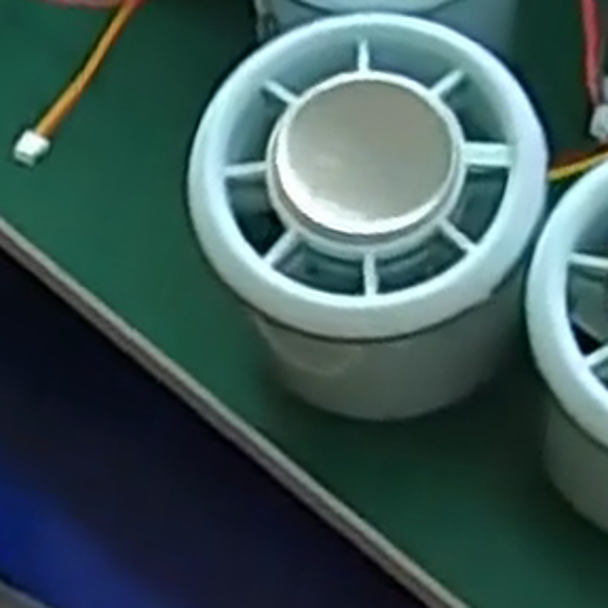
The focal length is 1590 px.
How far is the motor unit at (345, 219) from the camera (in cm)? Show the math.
Endpoints: (366, 13), (366, 423)
Actual size ≈ 7.2 cm
Size in pixels = 423 - 13 = 410 px
Distance from the camera = focal length · actual size / size in pixels = 1590 · 7.2 / 410 = 27.9 cm
